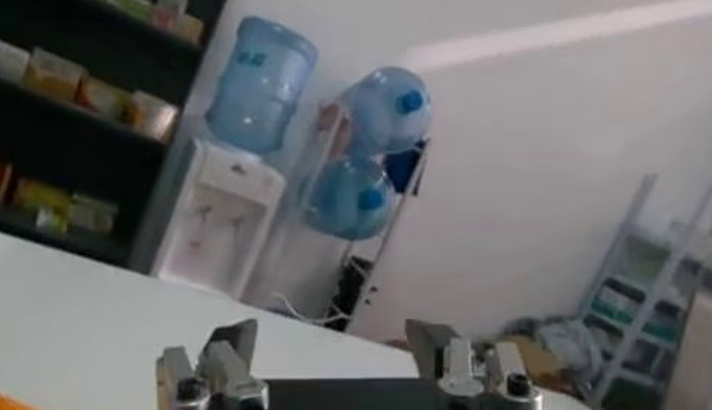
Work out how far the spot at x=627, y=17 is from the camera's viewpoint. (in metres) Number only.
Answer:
2.237
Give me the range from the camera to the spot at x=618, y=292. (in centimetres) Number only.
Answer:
257.5
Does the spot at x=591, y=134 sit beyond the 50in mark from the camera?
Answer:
Yes.
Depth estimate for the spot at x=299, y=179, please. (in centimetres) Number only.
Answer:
180.9
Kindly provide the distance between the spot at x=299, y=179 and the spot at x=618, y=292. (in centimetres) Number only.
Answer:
175.8
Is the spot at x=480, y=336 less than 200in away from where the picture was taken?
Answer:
Yes.
